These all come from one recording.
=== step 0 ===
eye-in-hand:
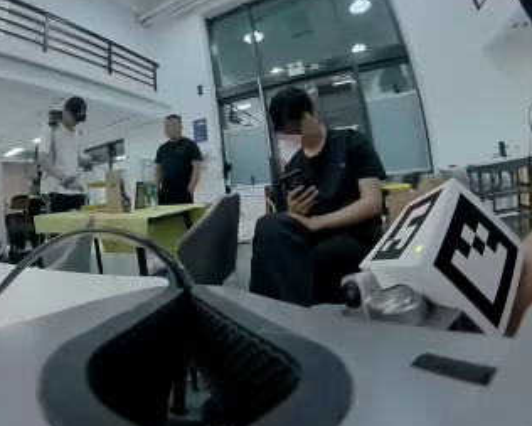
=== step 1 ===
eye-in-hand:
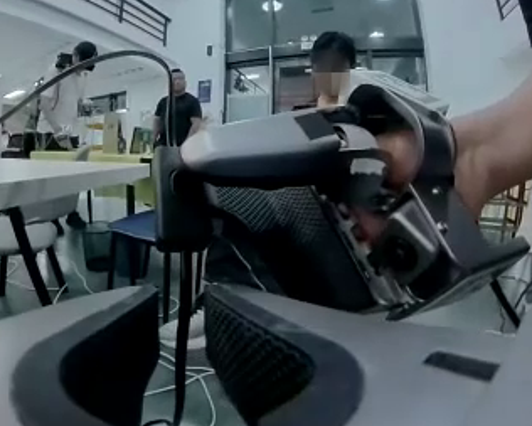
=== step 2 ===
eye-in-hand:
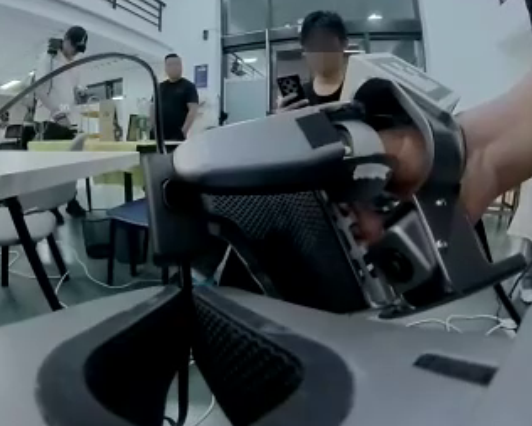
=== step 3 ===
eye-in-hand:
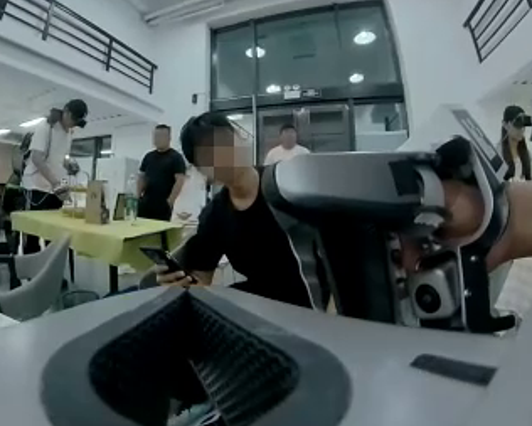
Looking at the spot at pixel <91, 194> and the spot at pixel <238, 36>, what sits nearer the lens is the spot at pixel <91, 194>.
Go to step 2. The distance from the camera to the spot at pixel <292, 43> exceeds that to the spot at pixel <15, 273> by 292 cm.
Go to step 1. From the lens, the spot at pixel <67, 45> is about 233 cm away.
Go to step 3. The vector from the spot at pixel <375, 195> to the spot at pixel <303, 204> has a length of 4 cm.
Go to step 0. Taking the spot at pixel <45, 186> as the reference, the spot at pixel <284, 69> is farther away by 262 cm.
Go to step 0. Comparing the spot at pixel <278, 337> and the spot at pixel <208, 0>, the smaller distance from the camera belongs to the spot at pixel <278, 337>.
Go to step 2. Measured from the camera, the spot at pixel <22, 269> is 102 cm away.
